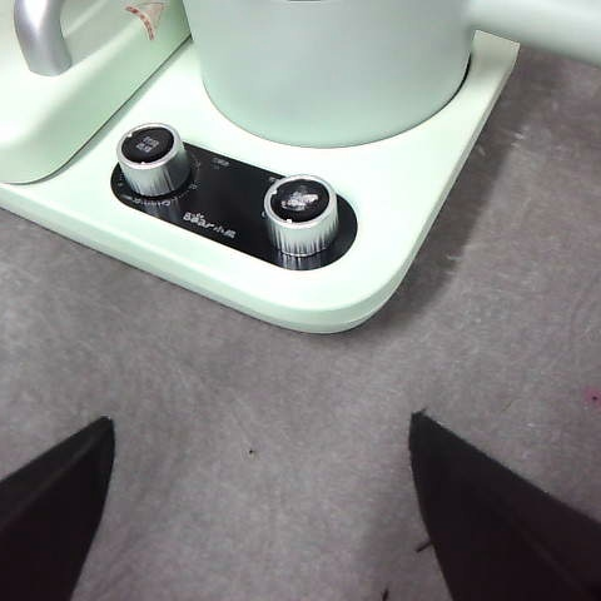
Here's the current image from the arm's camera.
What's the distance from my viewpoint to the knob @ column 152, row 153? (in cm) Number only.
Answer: 28
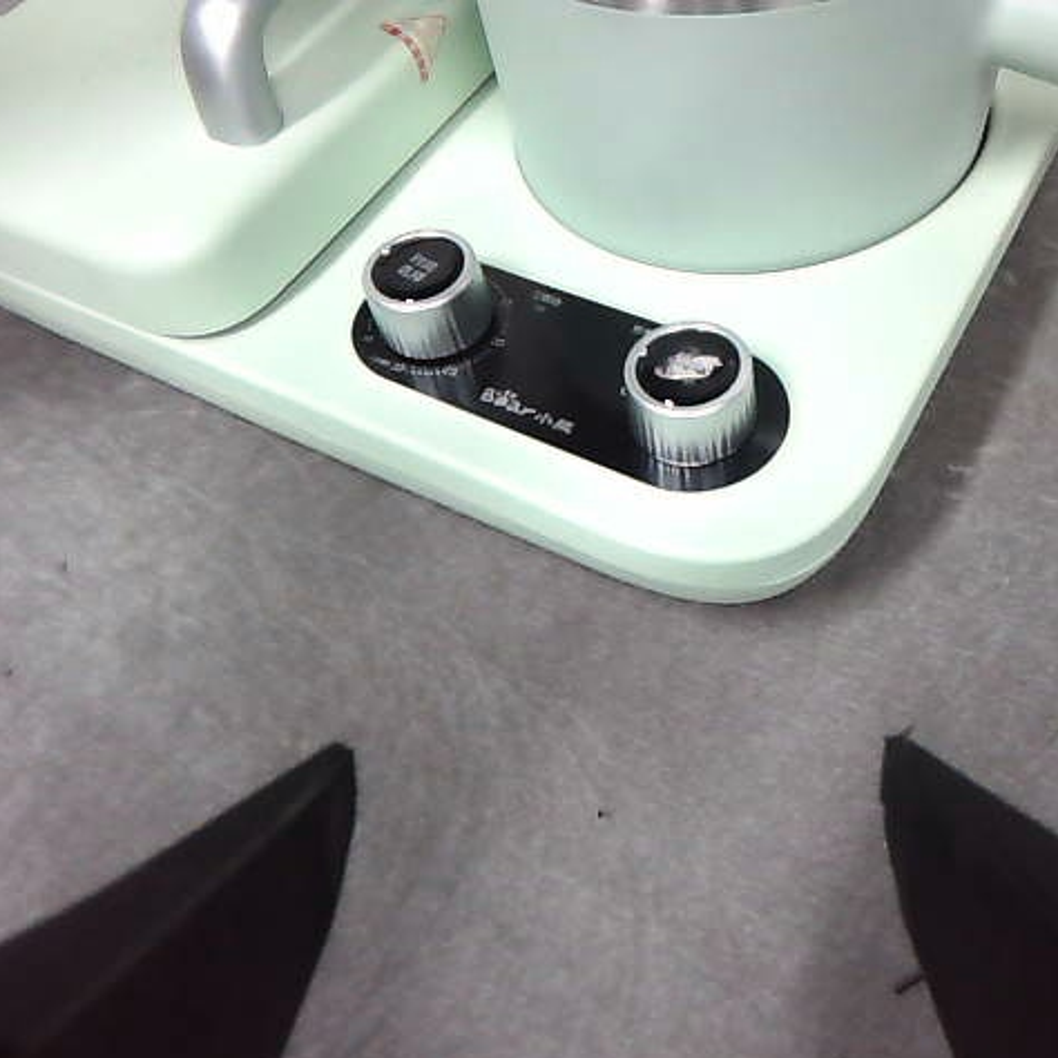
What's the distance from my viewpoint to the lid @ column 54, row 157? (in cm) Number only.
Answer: 31
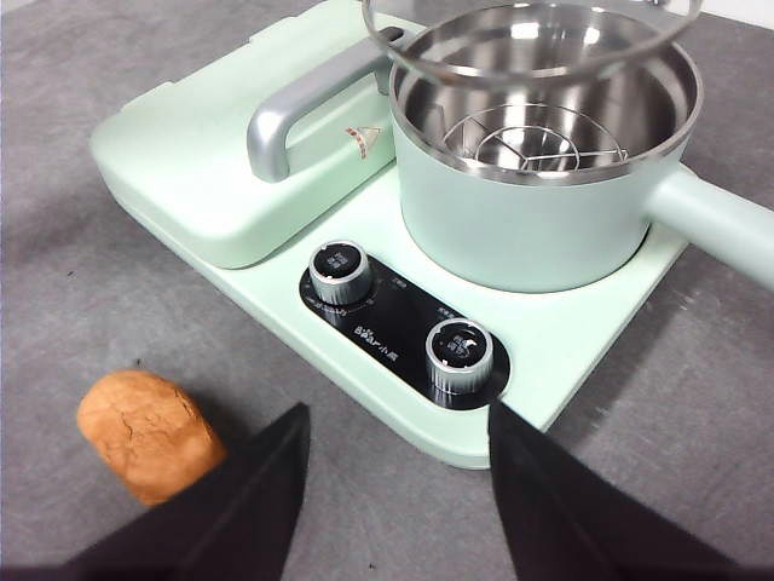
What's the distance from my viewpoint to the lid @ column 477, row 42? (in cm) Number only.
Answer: 33
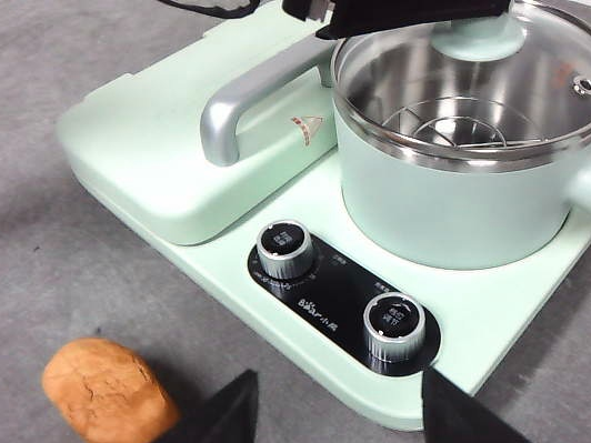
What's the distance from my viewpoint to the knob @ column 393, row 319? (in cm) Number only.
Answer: 27
